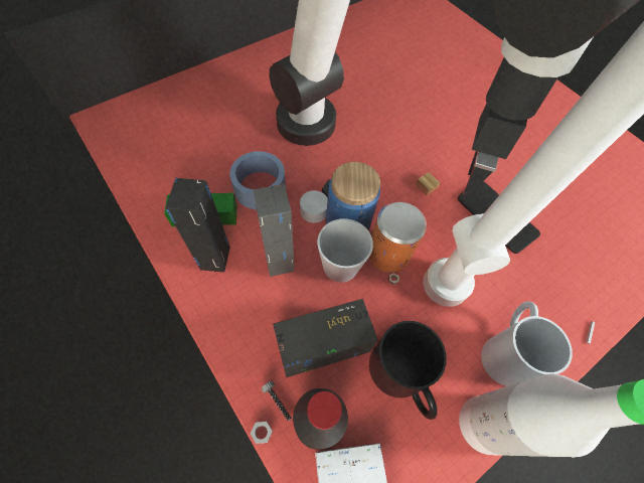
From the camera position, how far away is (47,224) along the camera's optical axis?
1396 millimetres

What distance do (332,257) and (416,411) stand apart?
0.877 feet

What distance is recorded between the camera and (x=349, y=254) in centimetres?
66.5

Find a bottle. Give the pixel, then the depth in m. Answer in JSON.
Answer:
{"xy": [548, 417], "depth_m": 0.365}

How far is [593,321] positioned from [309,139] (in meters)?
0.58

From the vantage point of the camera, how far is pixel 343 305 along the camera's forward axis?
21.49 inches

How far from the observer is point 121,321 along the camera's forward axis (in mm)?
1243

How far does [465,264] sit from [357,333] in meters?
0.17

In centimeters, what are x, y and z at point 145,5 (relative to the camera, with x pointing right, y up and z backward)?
(-32.9, 44.0, -72.5)

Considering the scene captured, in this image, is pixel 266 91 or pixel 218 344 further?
pixel 266 91

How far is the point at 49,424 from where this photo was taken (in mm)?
1098

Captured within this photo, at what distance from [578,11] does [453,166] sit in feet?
1.58

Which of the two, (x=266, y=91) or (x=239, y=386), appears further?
(x=266, y=91)

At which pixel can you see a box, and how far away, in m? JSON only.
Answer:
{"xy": [324, 337], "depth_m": 0.523}

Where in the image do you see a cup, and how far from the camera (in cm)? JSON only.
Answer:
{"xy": [344, 249], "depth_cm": 66.0}

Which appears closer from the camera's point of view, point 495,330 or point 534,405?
point 534,405

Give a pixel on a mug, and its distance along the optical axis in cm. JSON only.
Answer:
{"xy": [531, 345], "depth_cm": 58.0}

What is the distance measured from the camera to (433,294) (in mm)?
619

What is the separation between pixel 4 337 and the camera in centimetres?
120.5

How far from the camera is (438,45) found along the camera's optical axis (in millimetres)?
950

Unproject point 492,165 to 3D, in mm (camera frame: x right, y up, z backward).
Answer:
(200, 89, -455)
